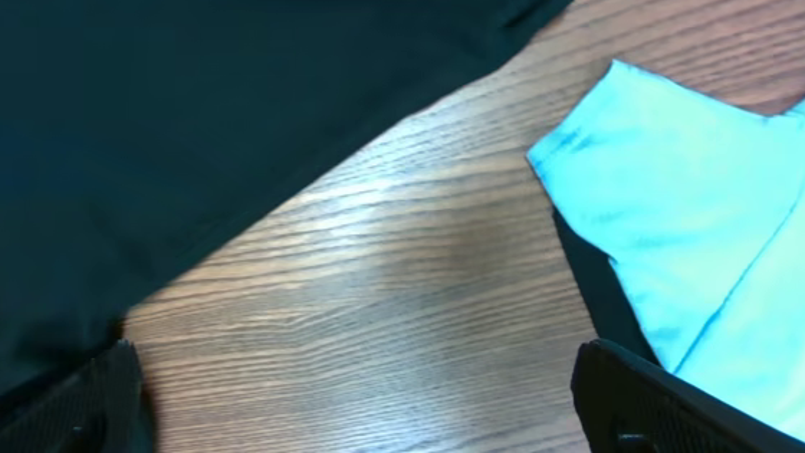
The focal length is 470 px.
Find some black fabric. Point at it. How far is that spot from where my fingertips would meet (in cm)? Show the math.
Where the fingertips would meet: at (354, 363), depth ≈ 9.5 cm
Black fabric: at (610, 309), depth ≈ 26.2 cm
Forward = object depth - fingertip depth = 26.2 - 9.5 = 16.7 cm
Right of the fingertips ≈ 14.4 cm
Down from the fingertips ≈ 3.2 cm
Total distance = √(forward² + right² + down²) = √(16.7² + 14.4² + 3.2²) = 22.3 cm
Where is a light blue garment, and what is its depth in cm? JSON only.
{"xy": [680, 174], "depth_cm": 24.6}
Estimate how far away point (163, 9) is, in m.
0.298
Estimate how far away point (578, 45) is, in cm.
26.1
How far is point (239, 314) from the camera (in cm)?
30.0
